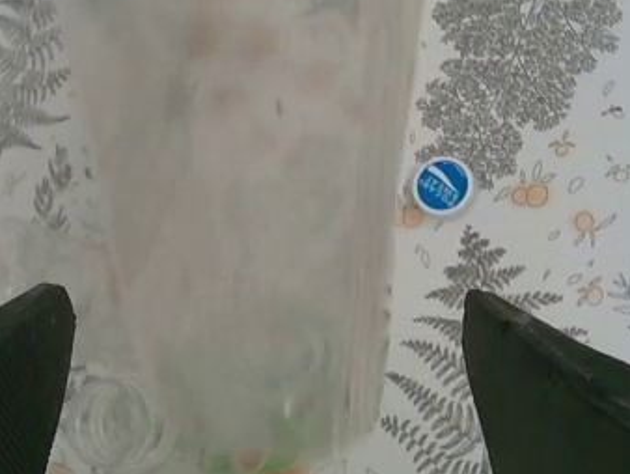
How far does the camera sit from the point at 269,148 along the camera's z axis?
41.3 cm

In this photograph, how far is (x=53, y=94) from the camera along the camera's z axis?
1.526 feet

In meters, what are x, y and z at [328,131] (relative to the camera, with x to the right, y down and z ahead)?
(0.007, -0.058, 0.403)

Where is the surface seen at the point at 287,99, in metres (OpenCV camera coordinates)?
(-0.016, -0.078, 0.415)

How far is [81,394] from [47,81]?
20.7 cm

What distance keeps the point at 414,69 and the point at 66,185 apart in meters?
0.226

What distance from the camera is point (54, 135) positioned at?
46.0cm

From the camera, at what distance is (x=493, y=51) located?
37.2 cm

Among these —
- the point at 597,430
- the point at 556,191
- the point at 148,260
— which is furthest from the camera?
the point at 148,260

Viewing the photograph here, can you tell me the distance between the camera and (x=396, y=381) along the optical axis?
1.189 feet

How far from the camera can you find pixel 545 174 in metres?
0.354

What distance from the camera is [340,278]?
0.382 m

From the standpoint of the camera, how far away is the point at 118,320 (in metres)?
0.420

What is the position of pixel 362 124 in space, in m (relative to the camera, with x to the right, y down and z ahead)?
(0.025, -0.061, 0.395)

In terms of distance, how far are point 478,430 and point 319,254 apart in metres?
0.116

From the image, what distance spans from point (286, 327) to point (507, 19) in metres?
0.193

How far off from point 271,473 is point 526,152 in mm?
204

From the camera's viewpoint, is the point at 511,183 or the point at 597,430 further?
the point at 511,183

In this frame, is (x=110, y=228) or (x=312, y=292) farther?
(x=110, y=228)

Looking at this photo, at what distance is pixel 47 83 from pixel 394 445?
0.315 meters

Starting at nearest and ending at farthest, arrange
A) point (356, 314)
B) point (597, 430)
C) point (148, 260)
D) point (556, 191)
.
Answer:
point (597, 430)
point (556, 191)
point (356, 314)
point (148, 260)

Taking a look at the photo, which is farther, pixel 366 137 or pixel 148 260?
pixel 148 260

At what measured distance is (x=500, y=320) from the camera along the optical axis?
0.409 ft
